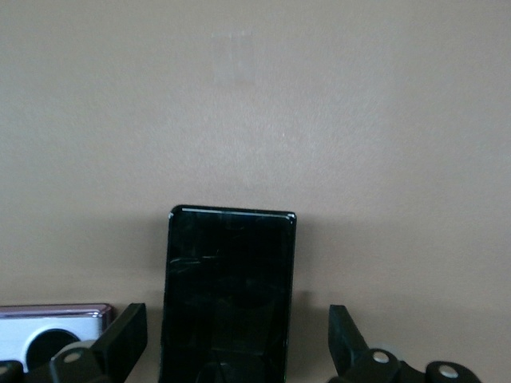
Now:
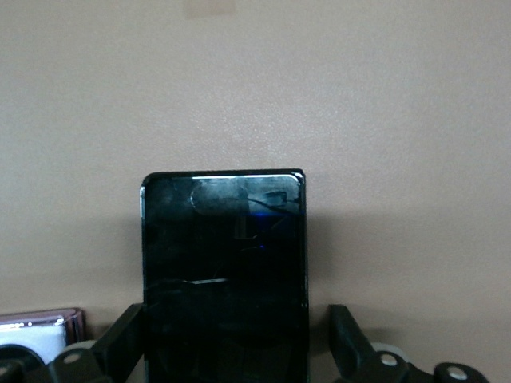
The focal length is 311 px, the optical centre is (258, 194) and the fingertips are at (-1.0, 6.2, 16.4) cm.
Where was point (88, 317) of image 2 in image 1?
[116, 312]
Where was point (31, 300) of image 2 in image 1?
[70, 294]
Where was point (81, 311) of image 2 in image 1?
[111, 307]
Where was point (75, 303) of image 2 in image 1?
[105, 299]
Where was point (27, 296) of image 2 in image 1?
[67, 291]
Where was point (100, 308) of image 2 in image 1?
[125, 305]
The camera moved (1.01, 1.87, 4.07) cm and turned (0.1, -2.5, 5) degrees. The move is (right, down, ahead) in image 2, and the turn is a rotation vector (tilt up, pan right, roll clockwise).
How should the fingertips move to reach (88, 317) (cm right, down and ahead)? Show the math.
In image 1: (116, 312)
Lens distortion: small
Without the rotation = (116, 312) rotated by (-0.1, 2.5, -5) degrees = (143, 322)
Disparity in x = 143 - 88 = 55 px
Pixels from centre = 143 - 258 = -115 px
Depth = (focal length * move right - pixels from centre * move ahead) / disparity = (311 * 1.01 - (-115) * 4.07) / 55 = (314.11 - (-468.05)) / 55 = 782.16 / 55 = 14.2 cm
Right of the camera ≈ -7.9 cm
Down from the camera ≈ 5.7 cm
Offset = (right, down, depth) - fingertips = (-7.9, 5.7, 14.2) - (-1.0, 6.2, 16.4) = (-6.9, -0.5, -2.2) cm
Would the fingertips close on that exact spot? no
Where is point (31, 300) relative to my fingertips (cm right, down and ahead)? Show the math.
In image 1: (70, 294)
Lens distortion: small
Without the rotation = (70, 294) rotated by (-0.1, 2.5, -5) degrees = (97, 307)
Disparity in x = 97 - 31 = 66 px
Pixels from centre = 97 - 258 = -161 px
Depth = (focal length * move right - pixels from centre * move ahead) / disparity = (311 * 1.01 - (-161) * 4.07) / 66 = (314.11 - (-655.27)) / 66 = 969.38 / 66 = 14.7 cm
Right of the camera ≈ -10.9 cm
Down from the camera ≈ 5.1 cm
Offset = (right, down, depth) - fingertips = (-10.9, 5.1, 14.7) - (-1.0, 6.2, 16.4) = (-9.9, -1.1, -1.7) cm
Would the fingertips close on that exact spot? no
